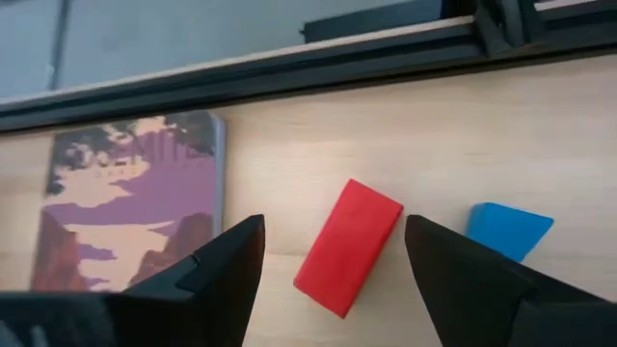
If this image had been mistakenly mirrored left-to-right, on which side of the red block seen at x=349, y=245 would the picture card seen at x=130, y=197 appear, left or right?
right

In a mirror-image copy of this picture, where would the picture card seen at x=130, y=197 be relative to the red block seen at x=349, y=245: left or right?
right

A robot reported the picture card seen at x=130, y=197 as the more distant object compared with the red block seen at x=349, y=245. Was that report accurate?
yes

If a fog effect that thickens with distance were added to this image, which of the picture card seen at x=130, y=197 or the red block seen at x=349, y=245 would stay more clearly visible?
the red block

